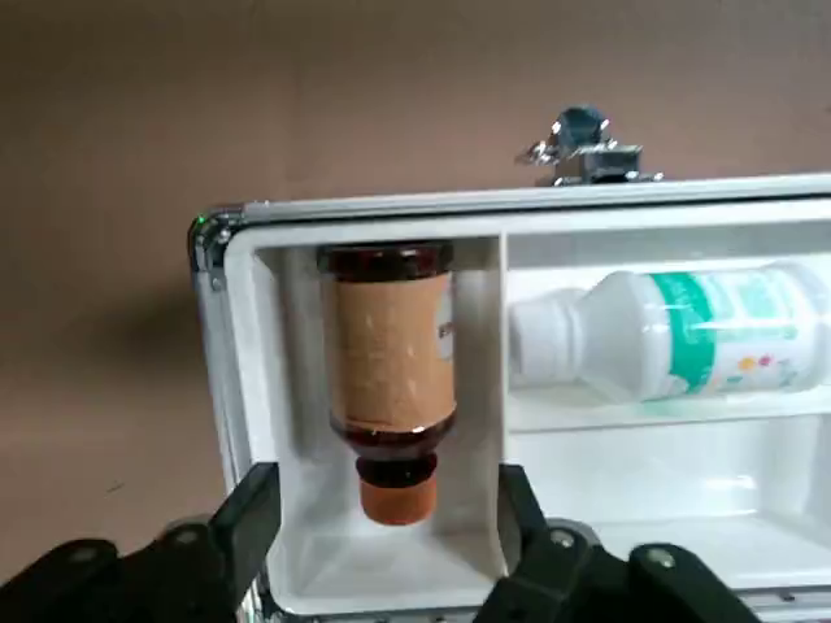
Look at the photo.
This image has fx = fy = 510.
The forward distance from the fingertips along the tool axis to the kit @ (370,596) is 20 mm.
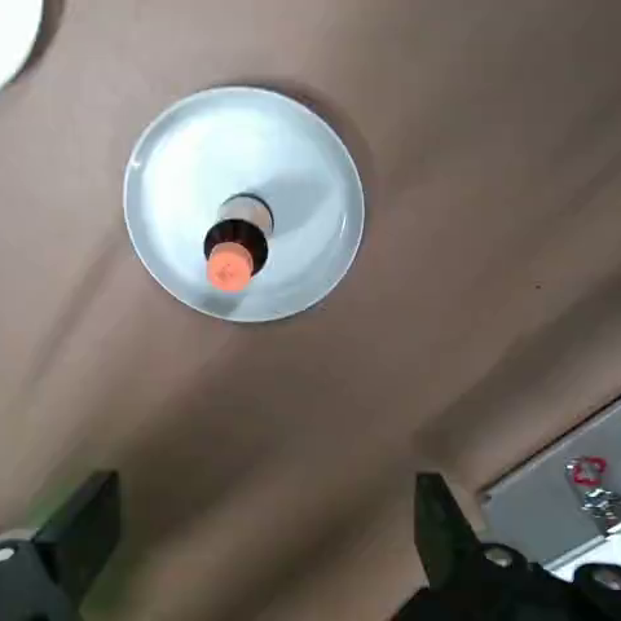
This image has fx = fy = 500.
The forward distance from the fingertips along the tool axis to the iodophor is 167 mm.
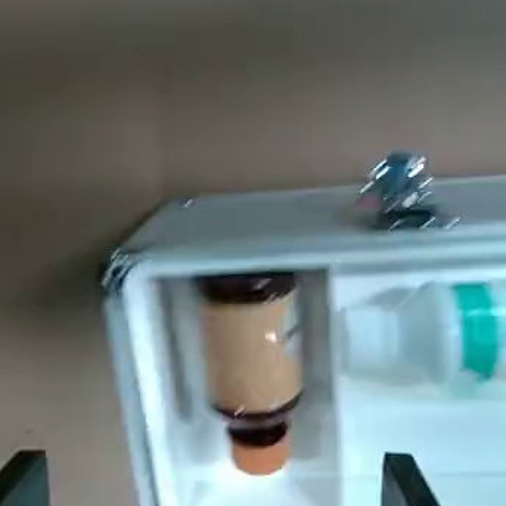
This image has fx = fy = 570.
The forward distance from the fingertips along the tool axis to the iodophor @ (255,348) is 82 mm.
